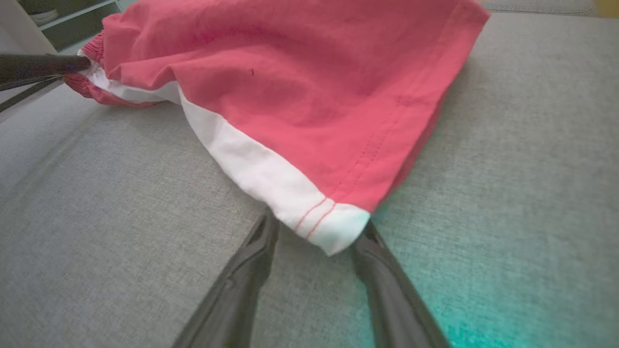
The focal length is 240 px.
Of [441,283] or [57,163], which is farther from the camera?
[57,163]

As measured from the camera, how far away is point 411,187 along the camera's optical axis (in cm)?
10.2

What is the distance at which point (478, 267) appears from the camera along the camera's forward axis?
0.262 ft

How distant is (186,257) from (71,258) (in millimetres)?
75

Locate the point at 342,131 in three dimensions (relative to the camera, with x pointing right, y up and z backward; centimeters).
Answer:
(1.6, 3.0, -11.7)

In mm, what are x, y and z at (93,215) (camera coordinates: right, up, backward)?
(-127, -13, -136)

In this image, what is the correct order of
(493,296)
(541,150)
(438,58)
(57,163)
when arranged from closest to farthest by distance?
(493,296)
(541,150)
(438,58)
(57,163)

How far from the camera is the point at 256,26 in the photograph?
0.140m

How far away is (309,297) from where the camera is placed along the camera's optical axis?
86mm

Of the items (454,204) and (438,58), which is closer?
(454,204)

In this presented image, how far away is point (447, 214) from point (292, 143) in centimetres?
7.2

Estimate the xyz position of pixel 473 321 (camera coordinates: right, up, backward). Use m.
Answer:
(0.050, -0.040, -0.072)

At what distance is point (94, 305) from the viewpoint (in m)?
0.105

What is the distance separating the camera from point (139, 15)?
0.171 m

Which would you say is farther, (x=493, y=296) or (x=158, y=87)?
(x=158, y=87)

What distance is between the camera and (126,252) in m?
0.115

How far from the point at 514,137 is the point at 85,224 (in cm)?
23.0

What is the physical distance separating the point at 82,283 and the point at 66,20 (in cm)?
230.9

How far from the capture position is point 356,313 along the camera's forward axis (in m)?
0.080

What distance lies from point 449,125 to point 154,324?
6.31 inches

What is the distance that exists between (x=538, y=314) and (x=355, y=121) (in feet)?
0.331

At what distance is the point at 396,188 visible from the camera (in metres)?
0.103

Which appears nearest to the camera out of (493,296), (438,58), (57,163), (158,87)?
(493,296)
